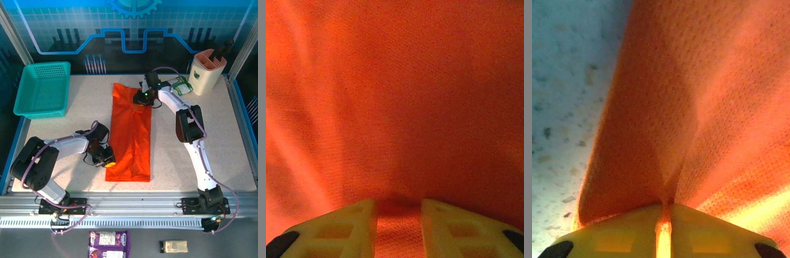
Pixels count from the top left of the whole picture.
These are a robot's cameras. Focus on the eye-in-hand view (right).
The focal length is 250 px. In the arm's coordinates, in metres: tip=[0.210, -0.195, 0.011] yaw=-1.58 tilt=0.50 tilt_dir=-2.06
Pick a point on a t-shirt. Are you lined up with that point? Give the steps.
T-shirt: at (743, 99)
Going straight down, the gripper lands at: (661, 214)
Offset right in the image ≈ 0.027 m
Offset up in the image ≈ 0.044 m
Image right, in the arm's axes = (cos(yaw), sin(yaw)) = (cos(-1.58), sin(-1.58)) = (-0.009, -1.000)
Image up, in the arm's axes = (-sin(yaw), cos(yaw)) = (1.000, -0.009)
Move = offset right × image right + offset up × image up = 0.027 × (-0.009, -1.000) + 0.044 × (1.000, -0.009) = (0.044, -0.027) m
New position = tip + move = (0.210, -0.195) + (0.044, -0.027) = (0.254, -0.222) m
Distance to move = √(0.044² + (-0.027)²) = 0.052 m
Lined up (within 0.02 m)? 0.052 ≥ 0.02, so no
